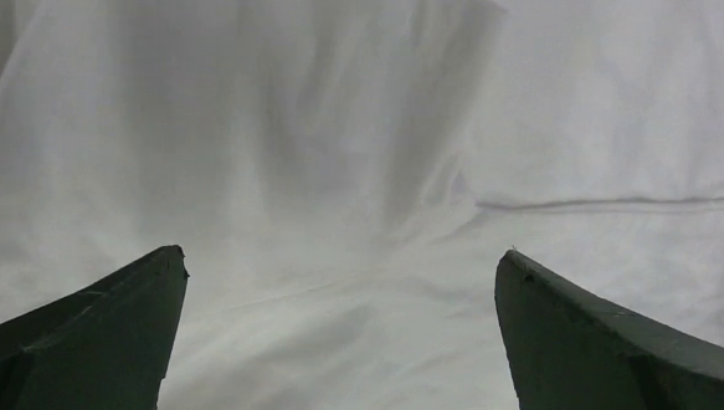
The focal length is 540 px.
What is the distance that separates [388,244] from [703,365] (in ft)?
0.48

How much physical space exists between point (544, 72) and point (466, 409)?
172 mm

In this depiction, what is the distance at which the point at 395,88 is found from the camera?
191mm

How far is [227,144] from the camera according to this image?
0.571 feet

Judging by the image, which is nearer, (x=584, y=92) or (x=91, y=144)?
(x=91, y=144)

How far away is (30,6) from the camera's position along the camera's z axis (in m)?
0.14

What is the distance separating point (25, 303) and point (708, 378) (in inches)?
7.16

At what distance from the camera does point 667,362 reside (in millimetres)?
77

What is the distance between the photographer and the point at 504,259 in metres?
0.14

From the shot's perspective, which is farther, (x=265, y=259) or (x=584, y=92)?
(x=584, y=92)

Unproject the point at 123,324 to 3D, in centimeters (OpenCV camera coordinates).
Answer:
(-4.9, 2.5, 10.8)

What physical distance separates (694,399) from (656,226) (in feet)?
0.80

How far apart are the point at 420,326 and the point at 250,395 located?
0.08m

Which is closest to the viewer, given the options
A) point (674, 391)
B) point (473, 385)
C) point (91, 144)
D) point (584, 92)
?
point (674, 391)

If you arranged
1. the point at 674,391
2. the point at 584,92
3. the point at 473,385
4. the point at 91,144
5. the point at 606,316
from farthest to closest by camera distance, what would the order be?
the point at 473,385 > the point at 584,92 > the point at 91,144 > the point at 606,316 > the point at 674,391

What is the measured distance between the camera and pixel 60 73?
0.480 ft

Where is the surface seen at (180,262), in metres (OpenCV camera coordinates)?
(-0.051, 0.016, 0.149)

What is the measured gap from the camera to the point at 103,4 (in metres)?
0.14

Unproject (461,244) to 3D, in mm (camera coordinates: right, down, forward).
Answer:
(42, 17, 233)

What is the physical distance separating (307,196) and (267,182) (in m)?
0.02

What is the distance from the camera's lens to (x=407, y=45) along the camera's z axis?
18.6cm

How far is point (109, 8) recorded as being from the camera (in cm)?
14.5

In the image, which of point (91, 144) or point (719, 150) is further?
point (719, 150)
